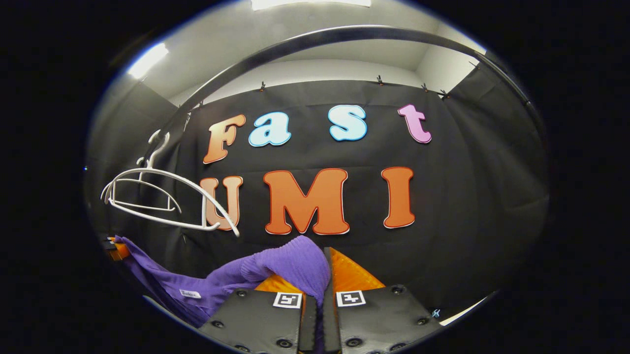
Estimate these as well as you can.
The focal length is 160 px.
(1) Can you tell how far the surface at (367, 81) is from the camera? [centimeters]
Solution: 79.8 centimeters
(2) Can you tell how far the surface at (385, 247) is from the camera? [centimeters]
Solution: 58.6 centimeters
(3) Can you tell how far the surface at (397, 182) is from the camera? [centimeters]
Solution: 63.4 centimeters
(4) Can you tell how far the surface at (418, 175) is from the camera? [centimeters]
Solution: 63.1 centimeters
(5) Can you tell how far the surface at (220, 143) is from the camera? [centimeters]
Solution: 78.2 centimeters
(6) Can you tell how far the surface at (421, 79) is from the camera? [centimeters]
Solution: 84.2 centimeters
